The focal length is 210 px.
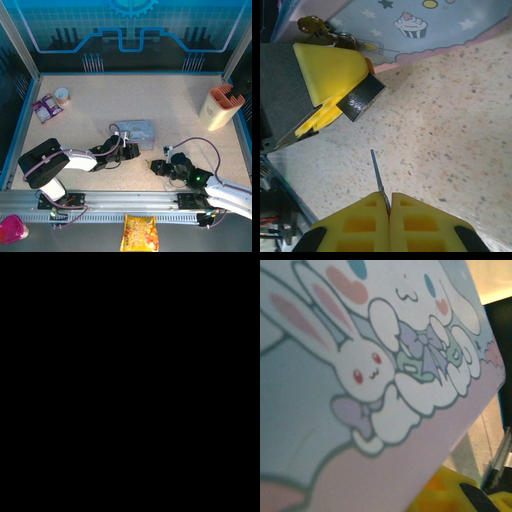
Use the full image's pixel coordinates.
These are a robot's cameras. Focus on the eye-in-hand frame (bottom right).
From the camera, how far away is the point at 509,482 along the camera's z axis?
0.173 metres

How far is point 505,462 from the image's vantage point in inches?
19.40

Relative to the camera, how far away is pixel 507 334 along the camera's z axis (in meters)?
0.555

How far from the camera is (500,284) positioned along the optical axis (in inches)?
13.87

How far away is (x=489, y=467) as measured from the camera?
1.320ft

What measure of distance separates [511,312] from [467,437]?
15.70 inches

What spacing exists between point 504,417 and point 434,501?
0.626m

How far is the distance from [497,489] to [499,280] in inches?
13.19

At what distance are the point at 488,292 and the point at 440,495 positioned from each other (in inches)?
15.87

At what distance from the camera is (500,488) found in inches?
6.46

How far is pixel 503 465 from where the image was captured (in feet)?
1.550

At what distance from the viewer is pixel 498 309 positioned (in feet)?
1.830

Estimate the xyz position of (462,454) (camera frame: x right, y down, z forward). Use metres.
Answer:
(0.112, 0.100, 0.302)

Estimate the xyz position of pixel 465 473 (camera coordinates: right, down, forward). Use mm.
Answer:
(114, 127, 300)
